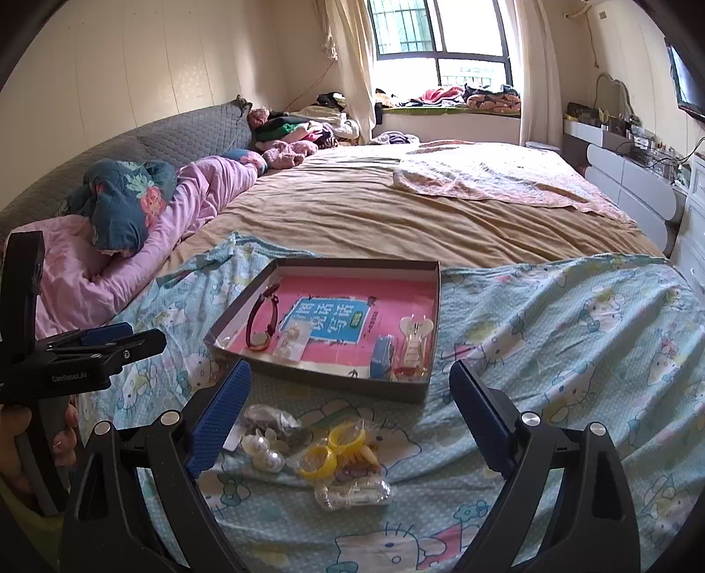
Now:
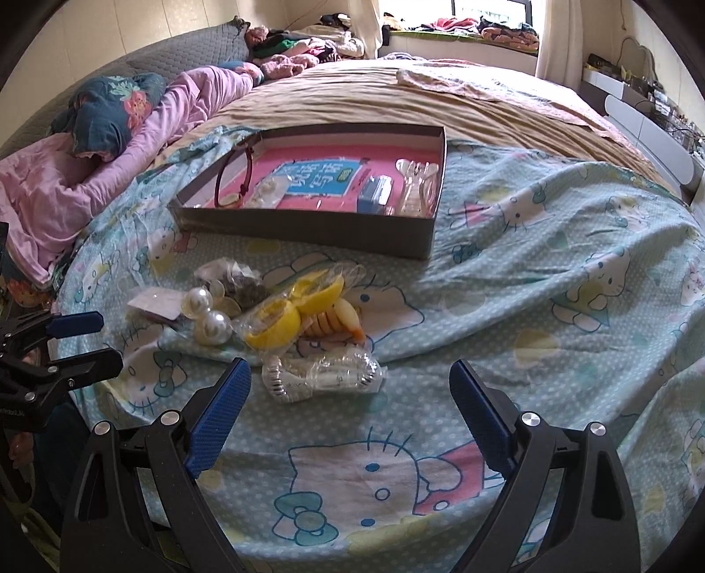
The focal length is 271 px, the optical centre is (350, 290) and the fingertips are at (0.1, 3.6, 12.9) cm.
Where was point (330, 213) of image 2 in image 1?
[351, 379]
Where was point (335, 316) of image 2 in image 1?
[360, 454]
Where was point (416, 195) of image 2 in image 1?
[416, 346]
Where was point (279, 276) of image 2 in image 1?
[313, 418]
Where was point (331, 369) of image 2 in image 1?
[361, 491]
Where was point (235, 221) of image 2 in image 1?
[269, 368]
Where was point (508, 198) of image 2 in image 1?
[490, 337]
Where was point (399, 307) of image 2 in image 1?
[404, 443]
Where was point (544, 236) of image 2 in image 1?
[518, 368]
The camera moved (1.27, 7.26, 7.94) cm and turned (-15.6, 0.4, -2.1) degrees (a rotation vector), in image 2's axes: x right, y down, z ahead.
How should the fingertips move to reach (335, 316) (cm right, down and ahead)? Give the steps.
Match in image 1: (360, 454)
Lens distortion: too large to triangulate
Depth by eye: about 16.8 cm
Right of the camera = (x - centre x) * depth / focal length = (335 - 350) * 16.8 / 271 = -0.9 cm
Down from the camera = (y - centre y) * depth / focal length = (316 - 290) * 16.8 / 271 = 1.6 cm
From the fingertips = (right, down, depth) - fingertips = (-0.9, 1.6, 16.8) - (0.1, 3.6, 12.9) = (-1.0, -2.0, 3.9) cm
Between the fingers? no
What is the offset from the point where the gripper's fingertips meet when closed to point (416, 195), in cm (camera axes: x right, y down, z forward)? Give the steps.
Match in image 1: (416, 346)
Lens distortion: too large to triangulate
Depth by eye: about 21.5 cm
Right of the camera: about 5.6 cm
Down from the camera: about -8.0 cm
From the fingertips = (right, down, depth) - fingertips = (5.6, -8.0, 21.5) - (0.1, 3.6, 12.9) = (5.5, -11.6, 8.6) cm
Between the fingers? no
